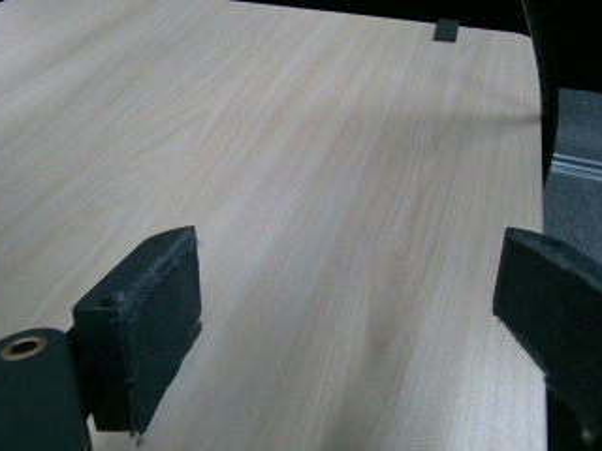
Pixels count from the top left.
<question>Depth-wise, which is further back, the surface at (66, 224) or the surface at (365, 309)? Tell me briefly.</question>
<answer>The surface at (66, 224), by depth.</answer>
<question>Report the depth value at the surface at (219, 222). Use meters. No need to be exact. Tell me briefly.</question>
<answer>Maybe 0.24 meters.</answer>
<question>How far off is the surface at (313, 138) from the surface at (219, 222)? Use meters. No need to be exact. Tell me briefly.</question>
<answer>Straight line: 0.10 meters.</answer>
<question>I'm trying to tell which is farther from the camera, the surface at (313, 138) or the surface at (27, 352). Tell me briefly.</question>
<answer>Looks like the surface at (313, 138).</answer>
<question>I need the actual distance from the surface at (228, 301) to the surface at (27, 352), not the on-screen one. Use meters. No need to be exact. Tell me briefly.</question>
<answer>roughly 0.14 meters</answer>
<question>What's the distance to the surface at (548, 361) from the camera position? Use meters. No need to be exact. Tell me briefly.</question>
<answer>Approximately 0.08 meters.</answer>
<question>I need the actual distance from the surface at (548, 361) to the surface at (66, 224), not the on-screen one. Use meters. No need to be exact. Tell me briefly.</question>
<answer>0.25 meters</answer>
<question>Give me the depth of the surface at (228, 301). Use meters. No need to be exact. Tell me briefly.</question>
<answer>0.20 meters.</answer>
